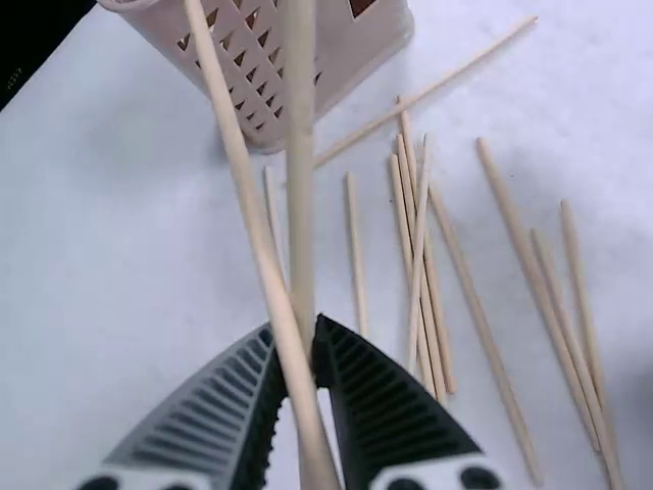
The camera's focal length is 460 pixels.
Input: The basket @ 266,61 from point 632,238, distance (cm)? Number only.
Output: 23.4
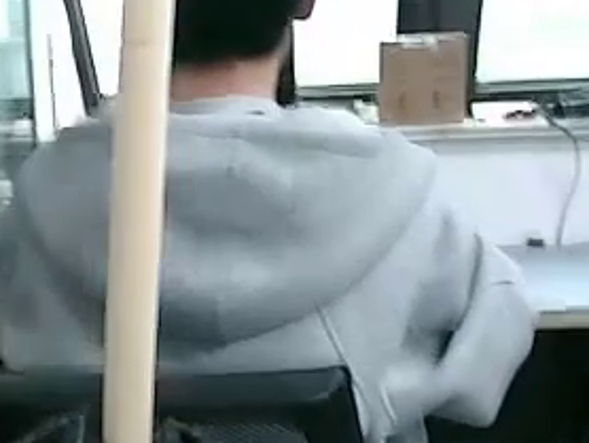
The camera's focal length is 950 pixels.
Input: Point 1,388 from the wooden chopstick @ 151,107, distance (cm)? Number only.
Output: 50.1
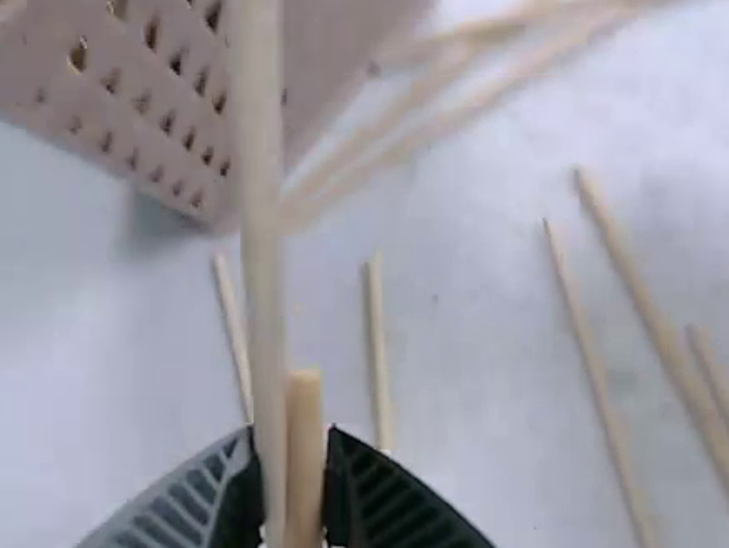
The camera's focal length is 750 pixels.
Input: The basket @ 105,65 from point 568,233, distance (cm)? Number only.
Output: 17.2
